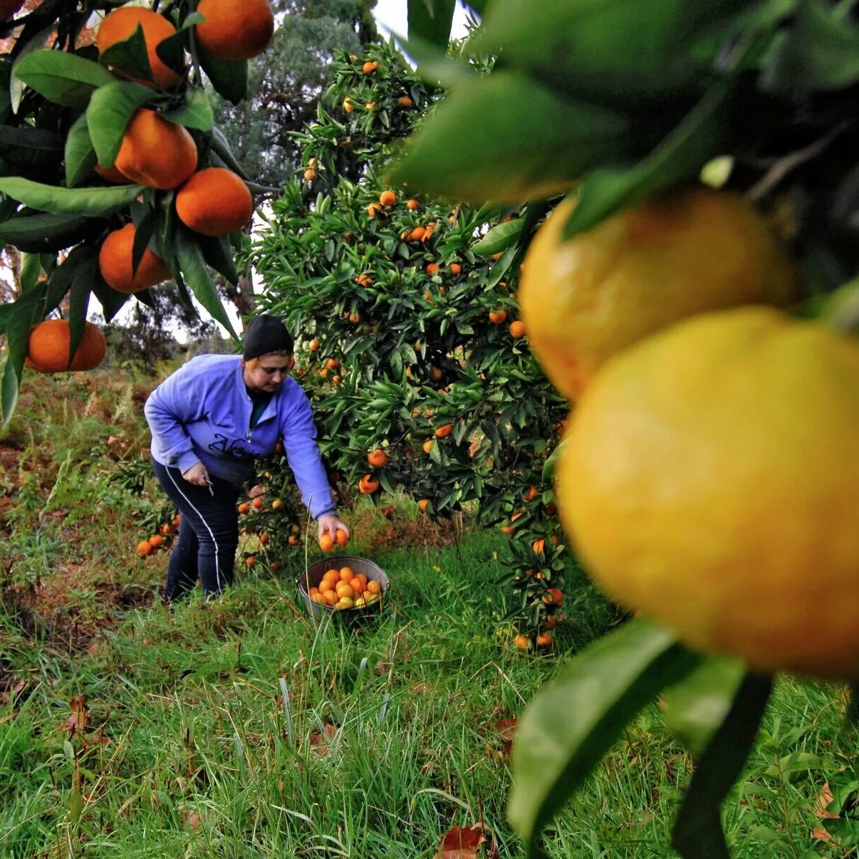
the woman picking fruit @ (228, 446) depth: 442.4 cm
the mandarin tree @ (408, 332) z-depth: 381.3 cm
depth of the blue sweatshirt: 435.7 cm
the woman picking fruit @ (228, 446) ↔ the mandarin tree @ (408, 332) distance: 112.9 cm
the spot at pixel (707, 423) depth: 64.6 cm
